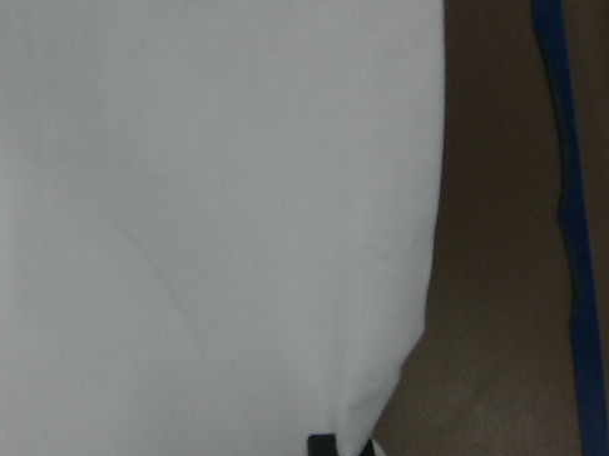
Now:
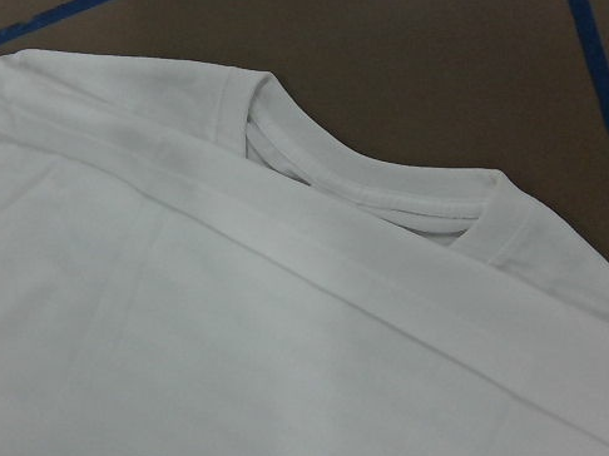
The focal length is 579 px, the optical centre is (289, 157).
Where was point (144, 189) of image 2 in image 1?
out of view
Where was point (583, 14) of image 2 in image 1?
out of view
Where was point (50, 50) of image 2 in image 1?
out of view
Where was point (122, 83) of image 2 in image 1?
out of view
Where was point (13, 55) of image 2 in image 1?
out of view
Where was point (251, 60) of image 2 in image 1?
out of view
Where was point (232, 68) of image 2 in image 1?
out of view
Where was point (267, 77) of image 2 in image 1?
out of view
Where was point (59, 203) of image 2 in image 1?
out of view
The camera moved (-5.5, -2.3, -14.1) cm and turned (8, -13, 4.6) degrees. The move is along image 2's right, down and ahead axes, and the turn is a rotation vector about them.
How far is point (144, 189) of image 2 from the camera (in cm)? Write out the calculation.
Same point in image 1: out of view, so can't triangulate
Estimated depth ≈ 37.6 cm
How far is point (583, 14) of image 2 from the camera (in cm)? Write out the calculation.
Same point in image 1: out of view, so can't triangulate
Estimated depth ≈ 31.4 cm
